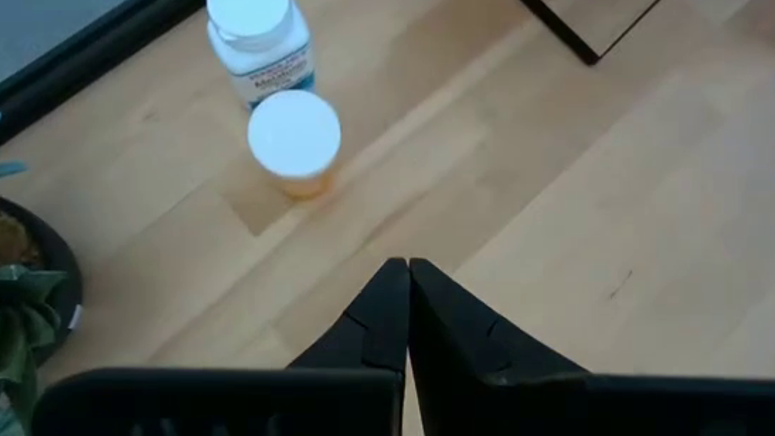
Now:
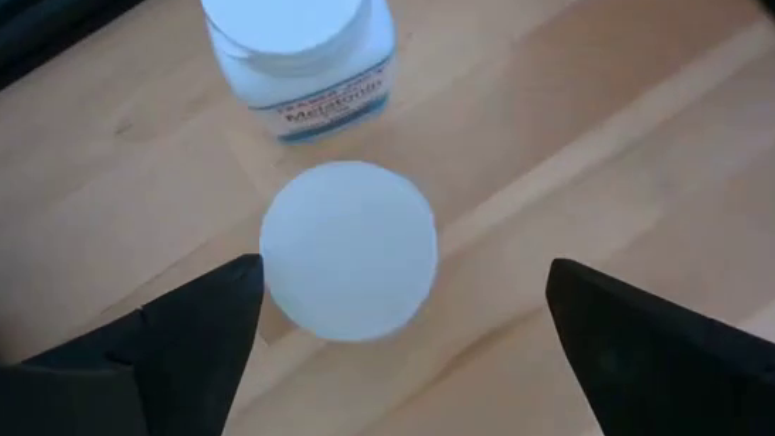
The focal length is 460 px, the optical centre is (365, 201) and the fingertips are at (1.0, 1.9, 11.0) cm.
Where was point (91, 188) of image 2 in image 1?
[131, 152]
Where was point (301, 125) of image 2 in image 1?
[263, 92]
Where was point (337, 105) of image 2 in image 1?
[283, 76]
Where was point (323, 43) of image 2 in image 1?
[270, 29]
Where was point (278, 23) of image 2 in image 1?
[247, 21]
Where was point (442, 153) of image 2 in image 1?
[352, 109]
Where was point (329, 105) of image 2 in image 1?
[278, 76]
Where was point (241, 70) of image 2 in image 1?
[228, 50]
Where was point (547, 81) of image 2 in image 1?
[412, 61]
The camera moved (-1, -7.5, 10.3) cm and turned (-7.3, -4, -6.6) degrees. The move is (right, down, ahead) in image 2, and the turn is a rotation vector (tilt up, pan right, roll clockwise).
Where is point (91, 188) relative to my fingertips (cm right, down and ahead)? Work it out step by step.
Same point in image 1: (131, 152)
Lens distortion: small
Without the rotation = (131, 152) rotated by (7.3, 4, 6.6) degrees = (175, 69)
Disparity in y = 69 - 188 = -119 px
Pixels from centre = 69 - 201 = -132 px
Depth = (focal length × move down - pixels from centre × move ahead) / disparity = (460 × (-7.5) - (-132) × 10.3) / (-119) = (-3450 - (-1359.6)) / (-119) = -2090.4 / (-119) = 17.6 cm
Right of the camera = (x - centre x) × depth / focal length = (91 - 365) × 17.6 / 460 = -10.5 cm
Down from the camera = (y - centre y) × depth / focal length = (188 - 201) × 17.6 / 460 = -0.5 cm
From the fingertips = (right, down, depth) - fingertips = (-10.5, -0.5, 17.6) - (1.0, 1.9, 11.0) = (-11.5, -2.4, 6.6) cm
Between the fingers? no
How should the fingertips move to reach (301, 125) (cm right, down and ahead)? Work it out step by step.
Same point in image 1: (263, 92)
Lens distortion: small
Without the rotation = (263, 92) rotated by (7.3, 4, 6.6) degrees = (310, 20)
Disparity in y = 20 - 125 = -105 px
Pixels from centre = 20 - 201 = -181 px
Depth = (focal length × move down - pixels from centre × move ahead) / disparity = (460 × (-7.5) - (-181) × 10.3) / (-105) = (-3450 - (-1864.3)) / (-105) = -1585.7 / (-105) = 15.1 cm
Right of the camera = (x - centre x) × depth / focal length = (301 - 365) × 15.1 / 460 = -2.1 cm
Down from the camera = (y - centre y) × depth / focal length = (125 - 201) × 15.1 / 460 = -2.5 cm
From the fingertips = (right, down, depth) - fingertips = (-2.1, -2.5, 15.1) - (1.0, 1.9, 11.0) = (-3.1, -4.4, 4.1) cm
Between the fingers? no
